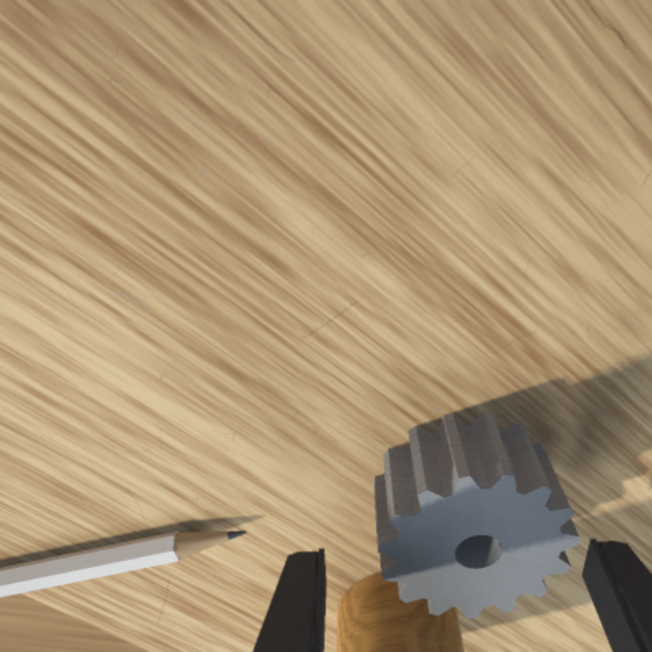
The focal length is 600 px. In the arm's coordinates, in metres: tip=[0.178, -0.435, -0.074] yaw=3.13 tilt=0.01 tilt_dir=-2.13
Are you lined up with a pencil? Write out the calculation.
Pencil: pixel (79, 565)
Where the gripper would land: (444, 501)
Error right in the image ≈ -0.087 m
Error up in the image ≈ -0.010 m
Image right, in the arm's axes = (cos(yaw), sin(yaw)) = (cos(3.13), sin(3.13)) = (-1.000, 0.012)
Image up, in the arm's axes = (-sin(yaw), cos(yaw)) = (-0.012, -1.000)
Move = error right · image right + error up · image up = -0.087 · (-1.000, 0.012) + (-0.010) · (-0.012, -1.000) = (0.087, 0.009) m
Target = tip + move = (0.178, -0.435) + (0.087, 0.009) = (0.265, -0.426) m
Length of the move = √(0.087² + 0.009²) = 0.087 m
Lined up (within 0.02 m)? 0.087 ≥ 0.02, so no
